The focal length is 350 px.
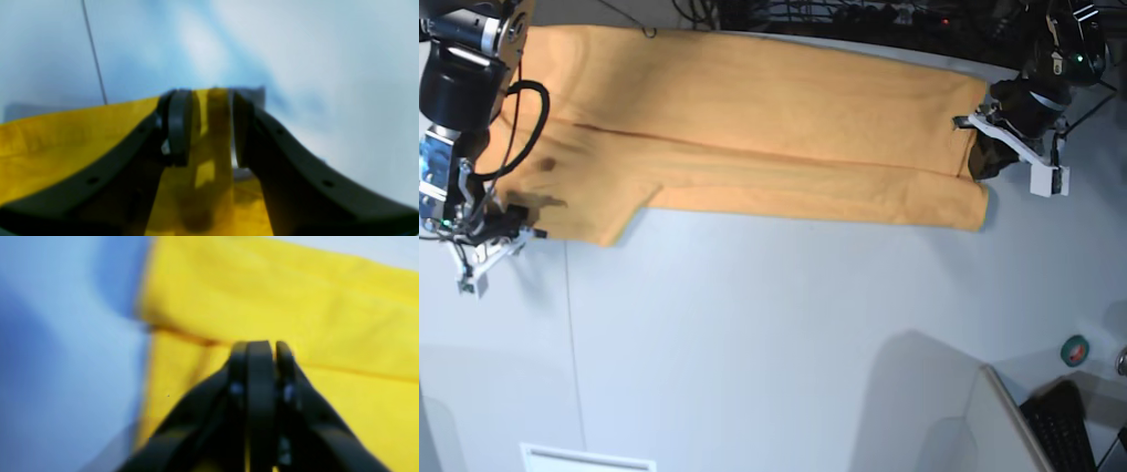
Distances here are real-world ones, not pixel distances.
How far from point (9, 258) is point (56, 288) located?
29 mm

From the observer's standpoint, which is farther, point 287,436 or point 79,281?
point 79,281

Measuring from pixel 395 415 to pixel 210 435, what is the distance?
182 millimetres

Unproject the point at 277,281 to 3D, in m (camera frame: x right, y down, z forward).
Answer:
(0.044, -0.046, 0.221)

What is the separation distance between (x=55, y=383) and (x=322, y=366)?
0.16 metres

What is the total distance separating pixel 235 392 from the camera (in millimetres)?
95

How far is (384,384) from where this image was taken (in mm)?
219

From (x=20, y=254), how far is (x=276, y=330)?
0.495 ft

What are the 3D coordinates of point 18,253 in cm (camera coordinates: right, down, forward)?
(-10.4, -5.5, 21.4)

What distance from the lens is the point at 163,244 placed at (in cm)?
21.8

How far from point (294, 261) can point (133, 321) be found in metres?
0.11

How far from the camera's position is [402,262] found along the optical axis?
232mm

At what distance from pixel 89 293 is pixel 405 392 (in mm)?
208

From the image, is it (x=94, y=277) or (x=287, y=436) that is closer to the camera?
(x=287, y=436)

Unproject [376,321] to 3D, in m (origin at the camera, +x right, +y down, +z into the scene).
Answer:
(0.112, -0.022, 0.222)

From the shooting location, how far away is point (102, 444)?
7.73 inches

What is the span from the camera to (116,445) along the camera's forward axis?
19.6cm

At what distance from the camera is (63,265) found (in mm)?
214

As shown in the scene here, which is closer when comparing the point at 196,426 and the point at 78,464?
the point at 196,426

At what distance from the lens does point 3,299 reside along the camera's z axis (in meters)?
0.21

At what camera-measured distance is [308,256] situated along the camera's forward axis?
8.88 inches
